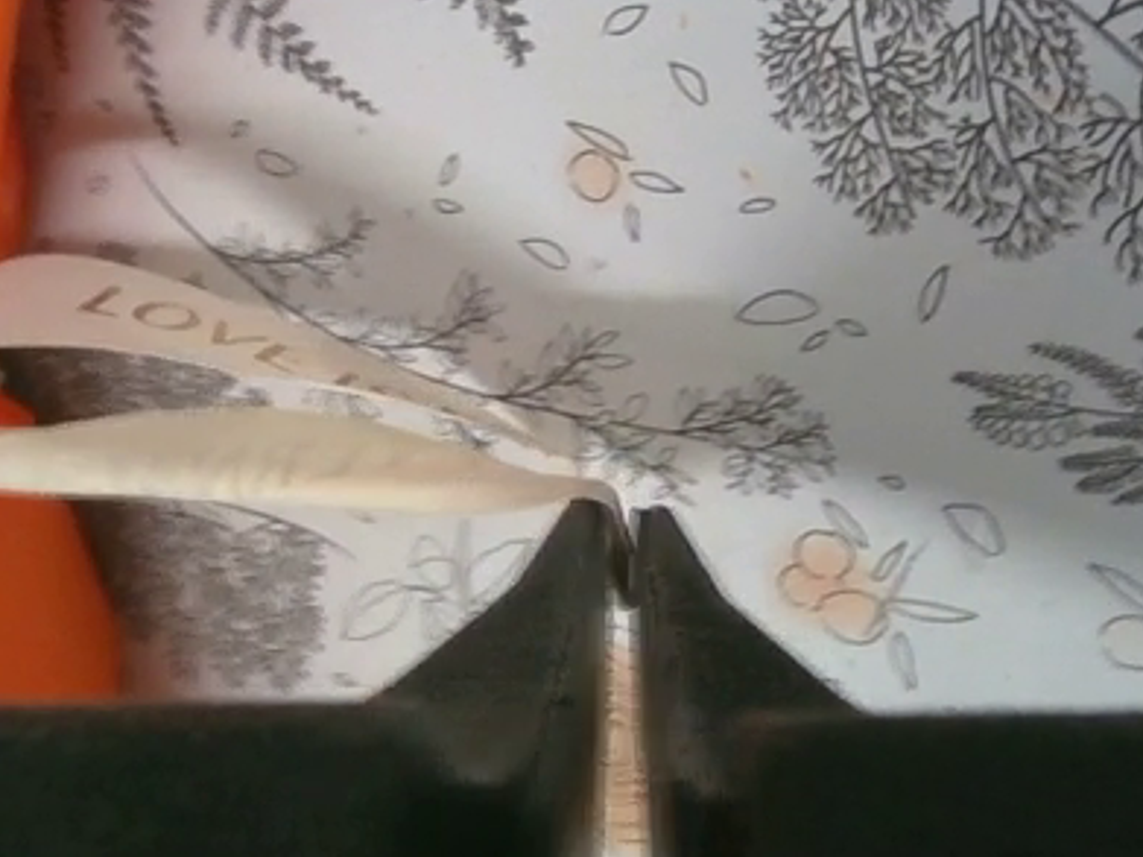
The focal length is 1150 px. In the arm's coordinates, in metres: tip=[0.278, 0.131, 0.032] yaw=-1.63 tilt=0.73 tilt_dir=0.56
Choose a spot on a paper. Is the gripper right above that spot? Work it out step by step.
Paper: pixel (974, 118)
Going straight down, the gripper lands at: (691, 472)
Error right in the picture ≈ 0.036 m
Error up in the picture ≈ 0.051 m
Picture right, in the arm's axes = (cos(yaw), sin(yaw)) = (cos(-1.63), sin(-1.63)) = (-0.059, -0.998)
Picture up, in the arm's axes = (-sin(yaw), cos(yaw)) = (0.998, -0.059)
Move = error right × picture right + error up × picture up = 0.036 × (-0.059, -0.998) + 0.051 × (0.998, -0.059) = (0.049, -0.039) m
Target = tip + move = (0.278, 0.131) + (0.049, -0.039) = (0.327, 0.092) m
Length of the move = √(0.049² + (-0.039)²) = 0.063 m
Lined up (within 0.02 m)? 0.063 ≥ 0.02, so no
